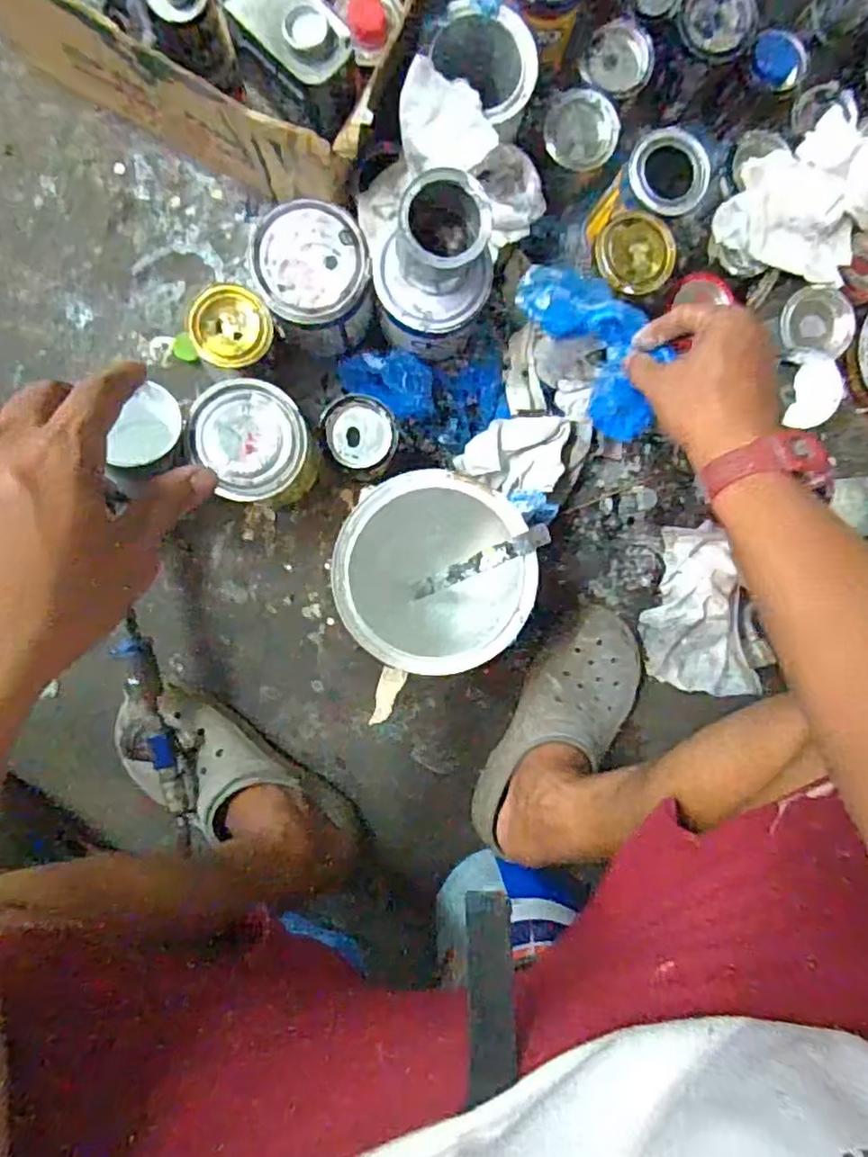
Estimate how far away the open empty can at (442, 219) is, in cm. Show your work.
Edge pixels: (442, 168), (442, 291)
True size ~ 10.3 cm
Size in pixels = 291 - 168 = 123 px
Focal length ~ 650 px
Depth = focal length * true size / size in pixels = 650 * 10.3 / 123 = 54.4 cm
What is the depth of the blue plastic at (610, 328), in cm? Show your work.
Edge pixels: (533, 266), (642, 435)
True size ~ 16.9 cm
Size in pixels = sqrt((642 - 533)**2 + (435 - 266)**2) = 201 px
Depth = focal length * true size / size in pixels = 650 * 16.9 / 201 = 54.7 cm
